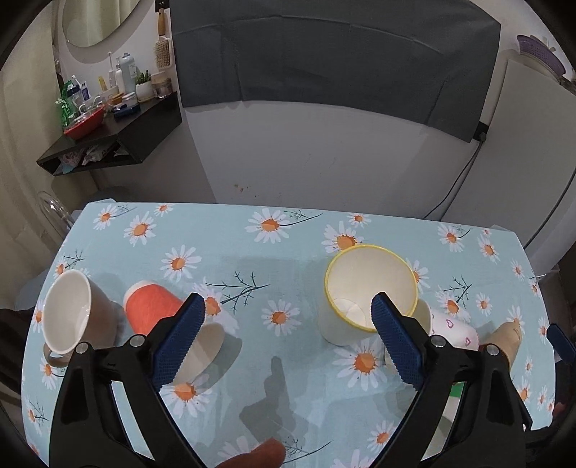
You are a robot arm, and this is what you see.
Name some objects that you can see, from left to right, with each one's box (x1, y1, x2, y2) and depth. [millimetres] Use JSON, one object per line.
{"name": "black wall shelf", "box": [37, 92, 182, 175], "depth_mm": 502}
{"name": "red and white cup", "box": [123, 280, 225, 384], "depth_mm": 160}
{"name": "potted plant", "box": [136, 70, 154, 103], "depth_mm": 543}
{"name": "white yellow-rimmed container", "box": [318, 244, 418, 346], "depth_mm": 187}
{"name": "white cup with hearts", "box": [412, 299, 479, 350], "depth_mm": 145}

